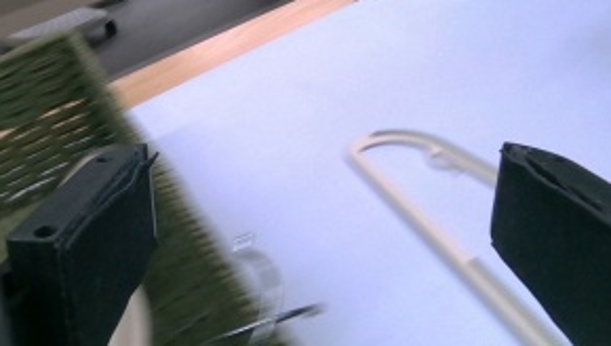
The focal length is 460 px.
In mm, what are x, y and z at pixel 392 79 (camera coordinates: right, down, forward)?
(83, -90, 438)

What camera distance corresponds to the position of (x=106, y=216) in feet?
0.243

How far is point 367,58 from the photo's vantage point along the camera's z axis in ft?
1.529

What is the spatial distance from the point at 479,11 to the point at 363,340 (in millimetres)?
399

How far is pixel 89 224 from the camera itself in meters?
0.069

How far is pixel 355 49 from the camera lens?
1.570 feet

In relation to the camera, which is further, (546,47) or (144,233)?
(546,47)

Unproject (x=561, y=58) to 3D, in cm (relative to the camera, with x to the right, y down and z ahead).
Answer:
(24.0, -10.9, 43.8)

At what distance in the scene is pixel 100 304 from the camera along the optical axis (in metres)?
0.073

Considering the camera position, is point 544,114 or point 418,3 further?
point 418,3

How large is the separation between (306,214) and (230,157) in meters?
0.089

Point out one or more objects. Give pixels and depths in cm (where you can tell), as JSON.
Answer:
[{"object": "white sheet", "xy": [504, 26], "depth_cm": 48.5}, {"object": "table hanger", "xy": [418, 167]}]

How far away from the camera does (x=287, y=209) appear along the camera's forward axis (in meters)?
0.338

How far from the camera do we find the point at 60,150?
0.354 meters

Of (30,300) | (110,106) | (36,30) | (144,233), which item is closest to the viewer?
(30,300)

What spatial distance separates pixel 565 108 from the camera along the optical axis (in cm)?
39.0

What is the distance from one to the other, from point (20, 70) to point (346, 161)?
9.79 inches

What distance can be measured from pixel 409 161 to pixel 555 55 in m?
0.203
